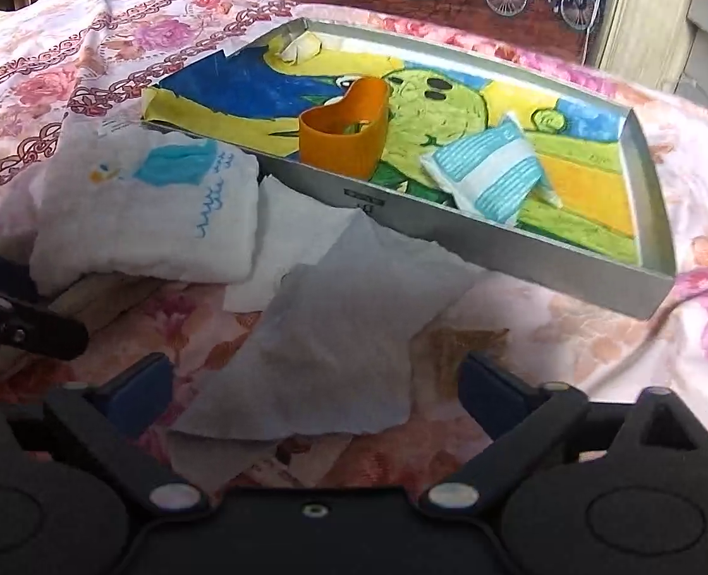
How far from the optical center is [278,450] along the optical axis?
181 mm

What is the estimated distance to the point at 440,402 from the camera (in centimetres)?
20.4

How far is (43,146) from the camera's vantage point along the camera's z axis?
327 mm

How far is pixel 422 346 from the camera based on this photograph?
22.3cm

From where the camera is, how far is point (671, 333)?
23.9cm

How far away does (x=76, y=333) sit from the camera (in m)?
0.179

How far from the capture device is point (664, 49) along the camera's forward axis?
2.774ft

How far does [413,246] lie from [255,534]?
213mm

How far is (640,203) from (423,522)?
371mm

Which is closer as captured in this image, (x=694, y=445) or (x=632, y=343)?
(x=694, y=445)

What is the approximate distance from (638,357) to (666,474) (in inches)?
8.12

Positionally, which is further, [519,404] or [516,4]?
[516,4]

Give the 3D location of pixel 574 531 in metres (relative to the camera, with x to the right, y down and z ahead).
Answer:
(0.029, 0.031, 0.051)

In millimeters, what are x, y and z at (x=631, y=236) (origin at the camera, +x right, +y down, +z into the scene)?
(212, -38, 316)

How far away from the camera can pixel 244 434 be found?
0.596 ft

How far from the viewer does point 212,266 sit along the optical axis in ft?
0.763

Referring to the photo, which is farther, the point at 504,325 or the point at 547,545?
the point at 504,325

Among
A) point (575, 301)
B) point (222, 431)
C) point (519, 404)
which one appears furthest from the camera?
point (575, 301)

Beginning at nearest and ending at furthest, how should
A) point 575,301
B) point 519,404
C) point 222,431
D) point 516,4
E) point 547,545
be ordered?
point 547,545, point 519,404, point 222,431, point 575,301, point 516,4

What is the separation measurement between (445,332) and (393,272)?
0.041 metres

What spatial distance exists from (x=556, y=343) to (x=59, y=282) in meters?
0.255

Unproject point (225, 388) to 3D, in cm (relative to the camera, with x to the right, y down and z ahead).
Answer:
(-5.5, 4.4, 19.6)

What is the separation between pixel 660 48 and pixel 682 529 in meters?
1.210
